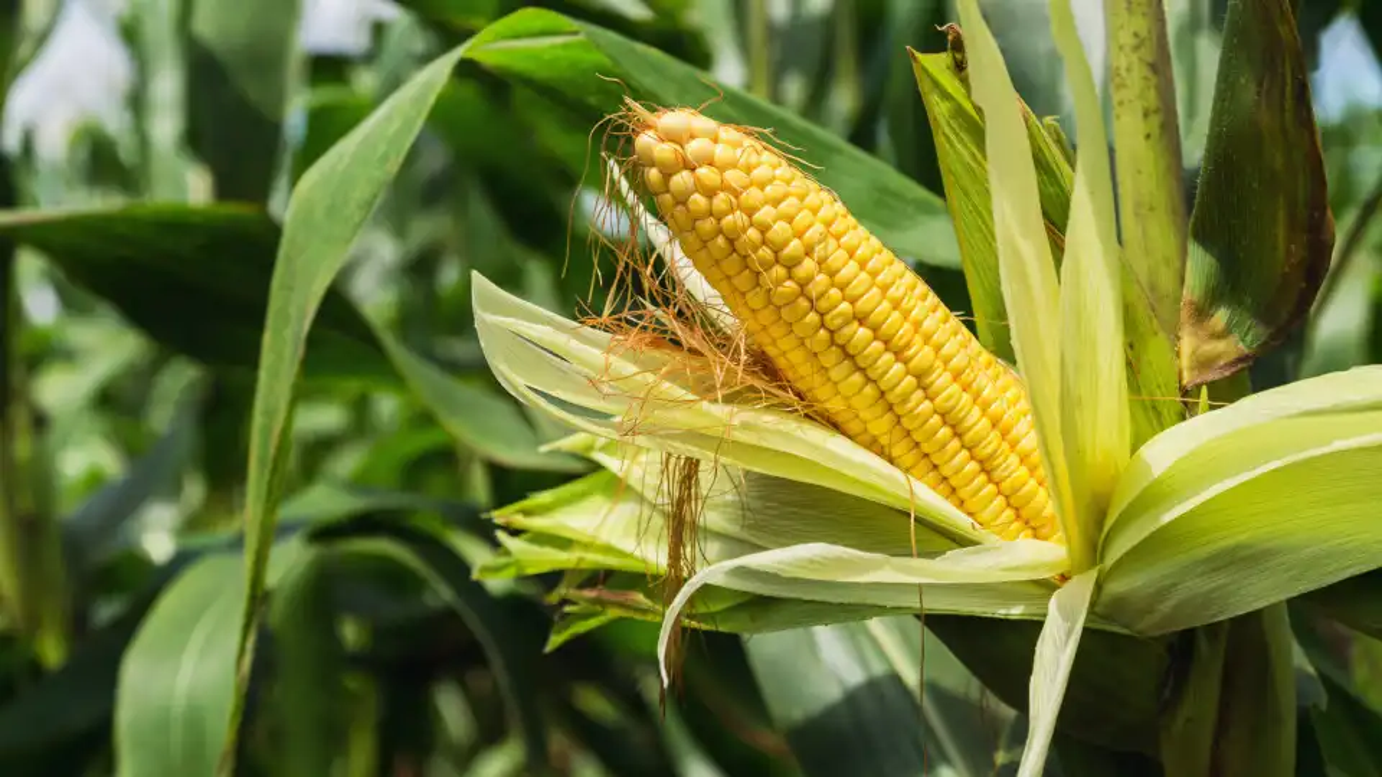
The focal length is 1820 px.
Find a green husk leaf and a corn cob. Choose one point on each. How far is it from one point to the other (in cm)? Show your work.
Green husk leaf: pixel (681, 409), depth ≈ 52.0 cm
Corn cob: pixel (847, 320), depth ≈ 50.0 cm
Difference in the image plane ≈ 5.2 cm
Depth difference = 52.0 - 50.0 = 2.0 cm
Total distance = sqrt(difference in the image plane^2 + depth difference^2) = sqrt(5.2^2 + 2.0^2) = 5.6 cm
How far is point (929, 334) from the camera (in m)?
0.510
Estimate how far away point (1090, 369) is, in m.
0.483
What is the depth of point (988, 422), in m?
0.519
